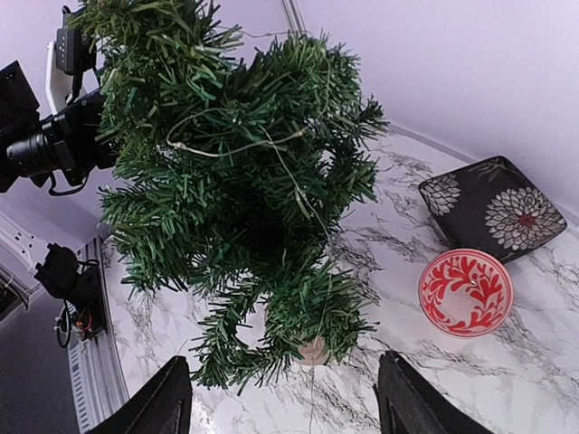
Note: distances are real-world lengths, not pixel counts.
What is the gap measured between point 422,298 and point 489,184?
10.71 inches

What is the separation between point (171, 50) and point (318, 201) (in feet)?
0.394

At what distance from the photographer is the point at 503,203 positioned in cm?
41.0

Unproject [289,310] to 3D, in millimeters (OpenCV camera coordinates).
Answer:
(4, 51, 162)

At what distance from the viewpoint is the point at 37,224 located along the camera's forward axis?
620 millimetres

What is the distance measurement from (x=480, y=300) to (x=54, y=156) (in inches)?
19.49

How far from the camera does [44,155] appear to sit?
9.38 inches

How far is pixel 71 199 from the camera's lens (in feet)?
2.143

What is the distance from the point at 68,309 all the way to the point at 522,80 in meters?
0.957

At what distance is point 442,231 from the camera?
1.326 ft

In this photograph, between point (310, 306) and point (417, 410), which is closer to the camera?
point (417, 410)

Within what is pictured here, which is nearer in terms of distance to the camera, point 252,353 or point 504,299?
point 252,353

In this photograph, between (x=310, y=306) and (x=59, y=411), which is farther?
(x=59, y=411)

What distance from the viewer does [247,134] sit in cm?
14.6

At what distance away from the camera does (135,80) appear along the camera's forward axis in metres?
0.130

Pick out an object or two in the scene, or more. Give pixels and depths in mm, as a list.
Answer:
- red patterned bowl (466, 291): 338 mm
- dark flowered plate (493, 206): 414 mm

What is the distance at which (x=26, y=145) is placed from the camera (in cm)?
23.4

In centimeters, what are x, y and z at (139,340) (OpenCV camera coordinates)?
(-23.9, 21.1, 45.9)
